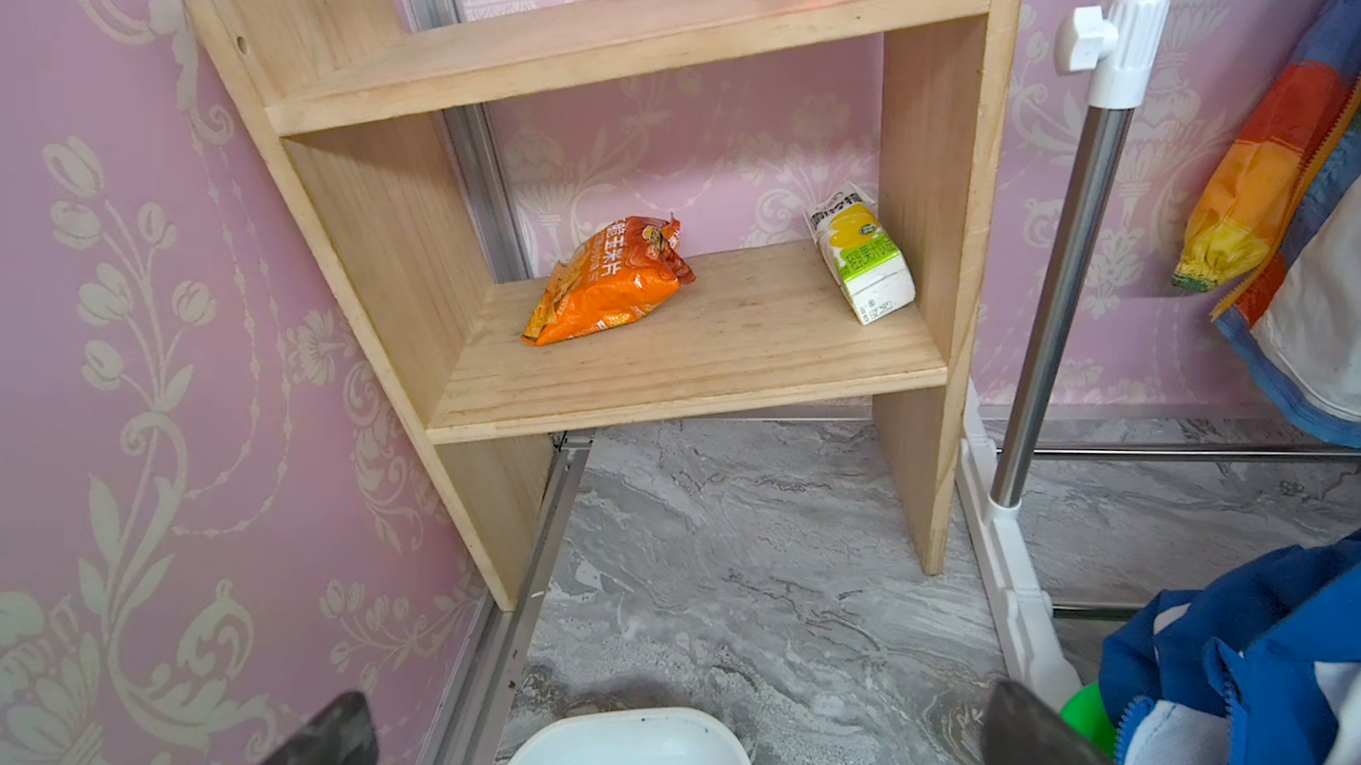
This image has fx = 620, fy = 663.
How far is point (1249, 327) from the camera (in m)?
0.542
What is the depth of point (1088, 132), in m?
0.354
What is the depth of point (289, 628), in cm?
38.7
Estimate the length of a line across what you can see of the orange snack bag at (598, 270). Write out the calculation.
True size: about 8.0 cm
Edge pixels: (589, 237), (614, 327)
Apparent size = sqrt((614 - 589)^2 + (327 - 237)^2) = 93 px
